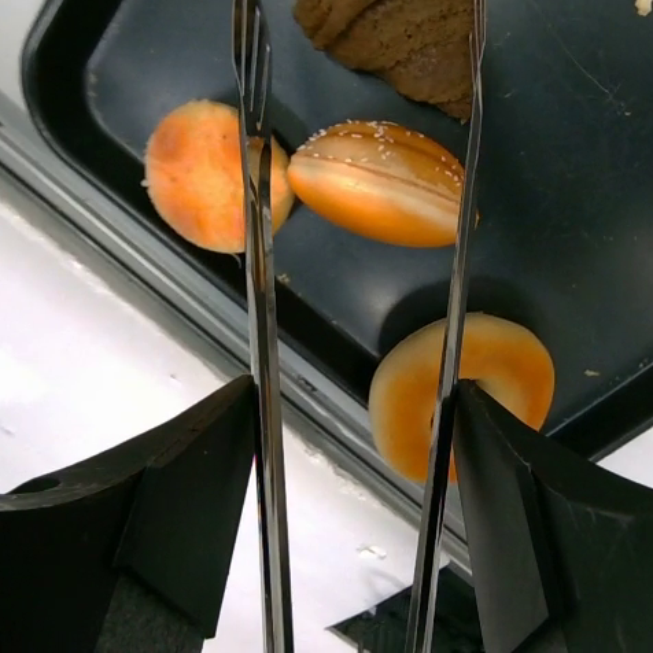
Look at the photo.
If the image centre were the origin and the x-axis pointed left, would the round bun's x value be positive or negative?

positive

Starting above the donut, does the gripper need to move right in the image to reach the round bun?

no

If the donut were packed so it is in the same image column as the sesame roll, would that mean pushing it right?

no

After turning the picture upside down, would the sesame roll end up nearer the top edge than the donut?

no

